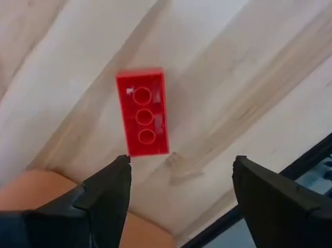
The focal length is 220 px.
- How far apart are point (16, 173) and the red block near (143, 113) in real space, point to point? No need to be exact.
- roughly 14 cm
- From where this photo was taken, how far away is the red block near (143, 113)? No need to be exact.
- Depth: 16 cm.
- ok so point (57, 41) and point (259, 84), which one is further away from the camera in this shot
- Point (259, 84).
